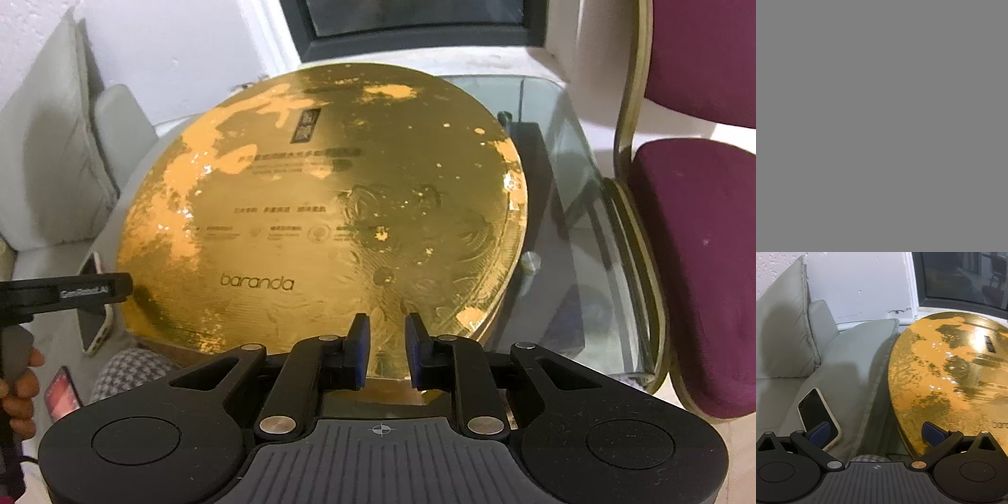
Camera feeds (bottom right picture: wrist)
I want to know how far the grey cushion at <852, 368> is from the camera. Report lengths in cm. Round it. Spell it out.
Thirty-six centimetres.

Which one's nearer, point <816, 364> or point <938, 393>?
Point <938, 393>.

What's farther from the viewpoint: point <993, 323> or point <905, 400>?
Point <993, 323>.

